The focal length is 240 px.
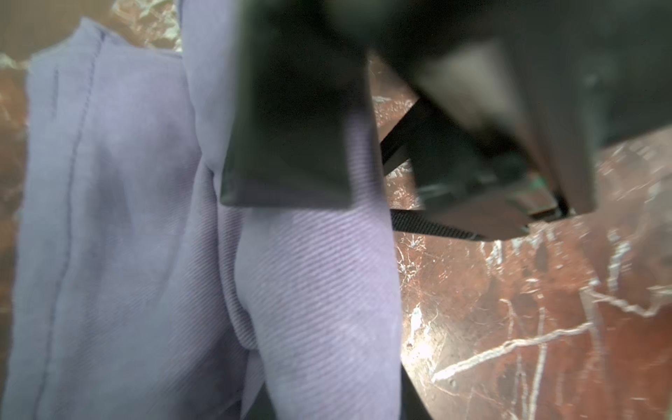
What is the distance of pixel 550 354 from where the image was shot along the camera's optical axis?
0.167 metres

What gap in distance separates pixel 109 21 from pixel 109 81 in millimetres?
98

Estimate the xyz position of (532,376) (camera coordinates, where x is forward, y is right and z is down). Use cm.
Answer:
(15.9, 13.4, 10.7)

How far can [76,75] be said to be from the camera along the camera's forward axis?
0.122 metres

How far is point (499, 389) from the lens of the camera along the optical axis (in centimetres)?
15.1

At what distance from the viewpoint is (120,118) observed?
11.3cm

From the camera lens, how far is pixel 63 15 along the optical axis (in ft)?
0.549

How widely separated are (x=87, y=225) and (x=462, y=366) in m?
0.211

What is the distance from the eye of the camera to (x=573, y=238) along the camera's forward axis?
0.209 m

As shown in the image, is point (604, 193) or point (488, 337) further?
point (604, 193)

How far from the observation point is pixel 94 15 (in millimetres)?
174

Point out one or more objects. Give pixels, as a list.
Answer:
- pants [127, 236]

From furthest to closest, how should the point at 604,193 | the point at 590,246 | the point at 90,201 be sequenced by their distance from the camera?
the point at 604,193 > the point at 590,246 > the point at 90,201

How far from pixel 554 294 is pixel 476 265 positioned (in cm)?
7.1

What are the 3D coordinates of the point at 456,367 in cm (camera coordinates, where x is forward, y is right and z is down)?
(15.0, 7.8, 9.5)

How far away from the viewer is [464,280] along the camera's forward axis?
0.172m

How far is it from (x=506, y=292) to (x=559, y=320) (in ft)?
0.155

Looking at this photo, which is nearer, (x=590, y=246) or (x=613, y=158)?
(x=590, y=246)
